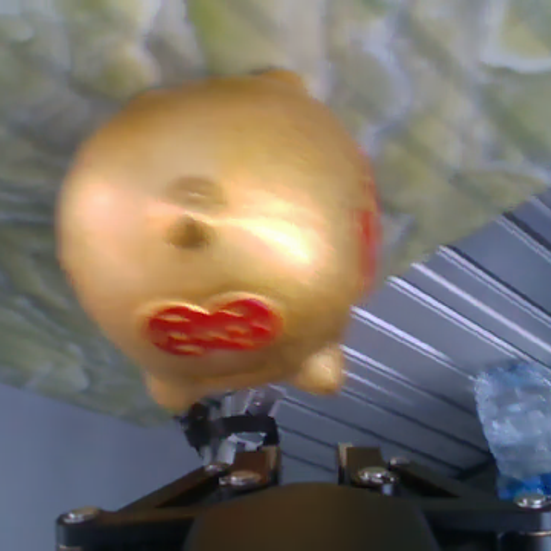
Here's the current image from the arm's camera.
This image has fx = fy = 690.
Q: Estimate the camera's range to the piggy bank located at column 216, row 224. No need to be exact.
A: Approx. 24 centimeters.
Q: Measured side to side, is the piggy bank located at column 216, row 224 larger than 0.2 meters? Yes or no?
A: No.
